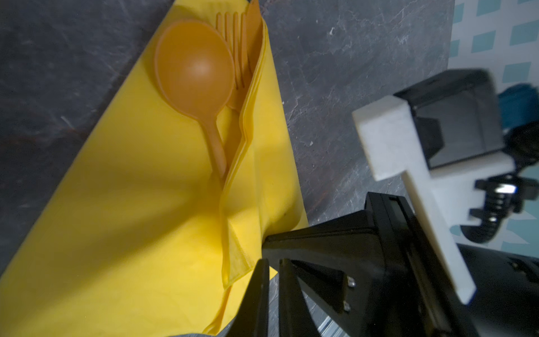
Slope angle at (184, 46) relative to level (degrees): 11
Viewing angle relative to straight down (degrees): 38
